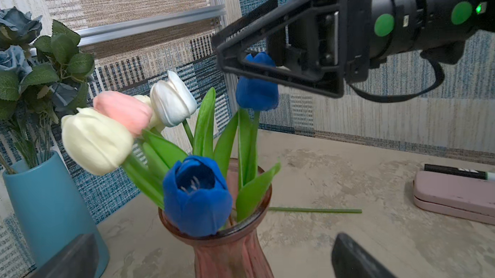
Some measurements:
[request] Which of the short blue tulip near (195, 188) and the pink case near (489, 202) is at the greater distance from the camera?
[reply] The pink case
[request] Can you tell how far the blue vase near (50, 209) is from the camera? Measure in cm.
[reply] 36.1 cm
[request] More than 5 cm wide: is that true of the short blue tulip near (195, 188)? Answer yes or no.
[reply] No
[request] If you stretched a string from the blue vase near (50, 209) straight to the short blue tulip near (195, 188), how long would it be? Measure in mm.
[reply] 358 mm
